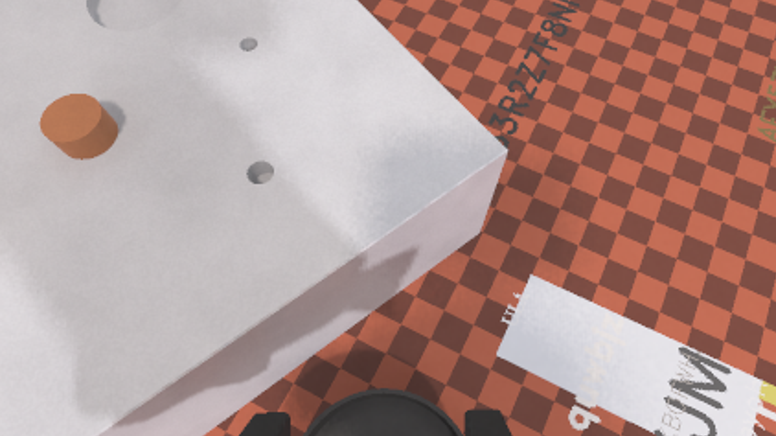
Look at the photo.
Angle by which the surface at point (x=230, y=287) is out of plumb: 90°
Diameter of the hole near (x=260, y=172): 0.3 inches
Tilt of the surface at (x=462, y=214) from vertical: 0°
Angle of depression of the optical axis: 64°
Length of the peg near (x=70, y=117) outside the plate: 0.3 inches
